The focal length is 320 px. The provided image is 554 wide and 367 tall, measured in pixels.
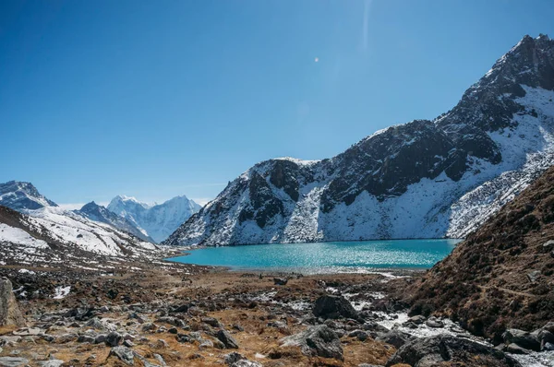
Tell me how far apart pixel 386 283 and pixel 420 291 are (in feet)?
60.7

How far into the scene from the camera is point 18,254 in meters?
72.1

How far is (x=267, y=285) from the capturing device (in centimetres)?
5556

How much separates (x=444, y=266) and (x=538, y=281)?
11.9 meters

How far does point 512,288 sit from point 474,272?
5.25 meters

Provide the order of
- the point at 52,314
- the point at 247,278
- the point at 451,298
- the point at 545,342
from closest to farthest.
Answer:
the point at 545,342 < the point at 52,314 < the point at 451,298 < the point at 247,278

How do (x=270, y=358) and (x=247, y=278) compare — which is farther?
(x=247, y=278)

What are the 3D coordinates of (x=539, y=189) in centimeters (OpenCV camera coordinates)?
(2694, 62, 3269)

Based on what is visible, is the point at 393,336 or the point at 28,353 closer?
the point at 28,353

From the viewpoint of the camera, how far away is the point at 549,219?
2803 centimetres

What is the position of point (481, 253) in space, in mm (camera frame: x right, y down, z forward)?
(19748, 6731, 30781)

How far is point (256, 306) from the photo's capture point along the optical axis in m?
33.7

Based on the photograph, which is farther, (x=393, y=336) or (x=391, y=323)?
(x=391, y=323)

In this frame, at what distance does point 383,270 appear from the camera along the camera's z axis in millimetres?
75438

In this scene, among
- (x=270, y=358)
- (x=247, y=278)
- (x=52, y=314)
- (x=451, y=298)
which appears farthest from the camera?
(x=247, y=278)

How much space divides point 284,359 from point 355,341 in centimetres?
660

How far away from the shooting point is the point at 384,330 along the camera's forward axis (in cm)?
2334

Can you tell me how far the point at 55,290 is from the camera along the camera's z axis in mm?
34531

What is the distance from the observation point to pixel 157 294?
1677 inches

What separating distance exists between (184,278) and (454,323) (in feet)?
181

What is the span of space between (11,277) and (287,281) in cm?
3981

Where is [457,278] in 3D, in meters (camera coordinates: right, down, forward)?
(17.07, 9.04, 30.14)

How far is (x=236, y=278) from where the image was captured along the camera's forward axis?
67.8 metres
